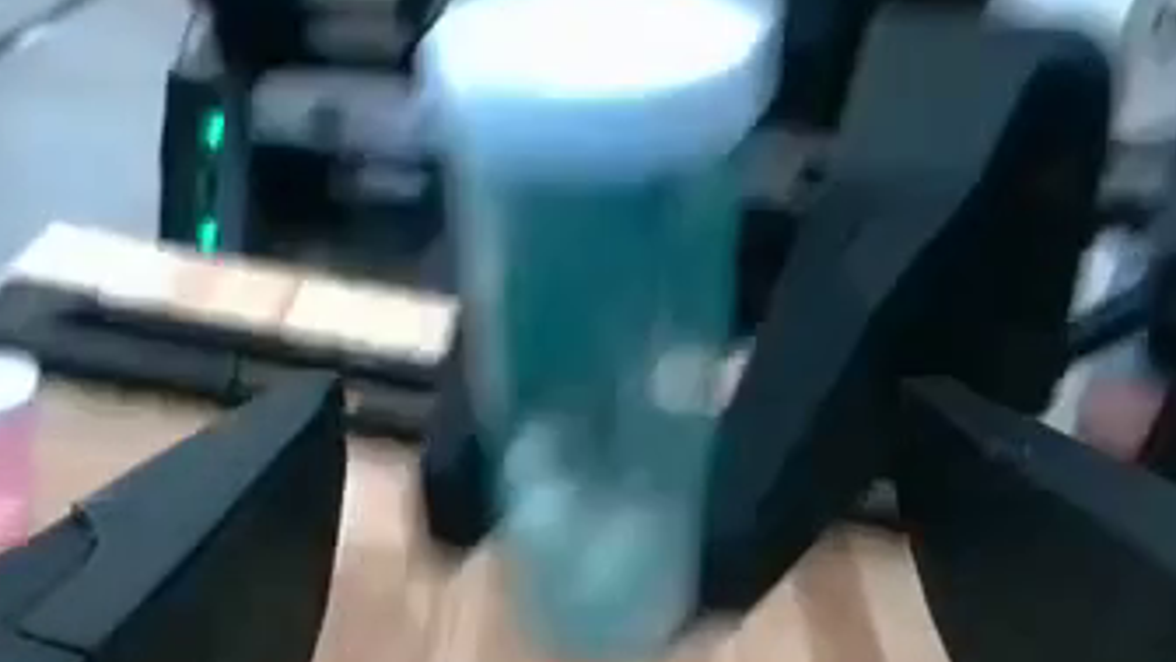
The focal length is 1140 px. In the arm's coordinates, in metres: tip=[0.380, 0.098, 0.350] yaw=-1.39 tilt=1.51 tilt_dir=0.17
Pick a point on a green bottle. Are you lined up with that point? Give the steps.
Green bottle: pixel (603, 295)
Going straight down, the gripper lands at: (643, 431)
Gap right in the image ~ -0.008 m
Gap up in the image ~ -0.008 m, after correcting for the viewing angle (in raw pixels, the point is above the landing spot)
Image right, in the arm's axes = (cos(yaw), sin(yaw)) = (cos(-1.39), sin(-1.39)) = (0.180, -0.984)
Image up, in the arm's axes = (-sin(yaw), cos(yaw)) = (0.984, 0.180)
Move = gap right * image right + gap up * image up = -0.008 * (0.180, -0.984) + (-0.008) * (0.984, 0.180) = (-0.009, 0.006) m
Target = tip + move = (0.380, 0.098) + (-0.009, 0.006) = (0.371, 0.104) m
Distance to move = sqrt((-0.009)**2 + 0.006**2) = 0.011 m
Lined up (within 0.02 m)? 0.011 < 0.02, so yes
